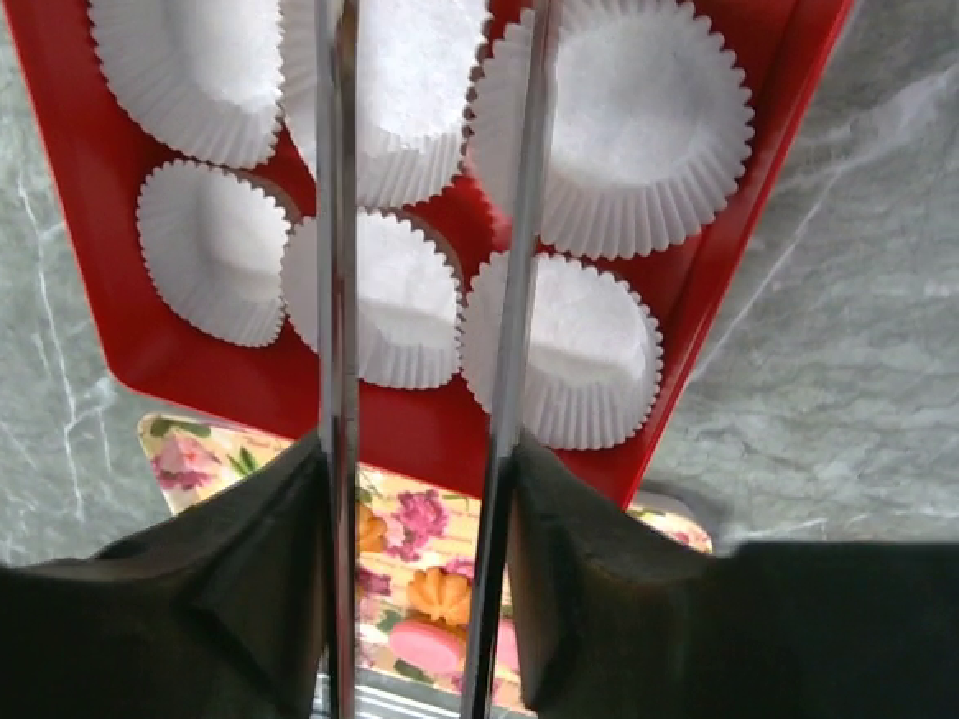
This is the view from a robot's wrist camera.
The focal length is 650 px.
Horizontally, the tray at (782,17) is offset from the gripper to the right.
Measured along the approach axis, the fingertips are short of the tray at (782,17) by 9.0cm.
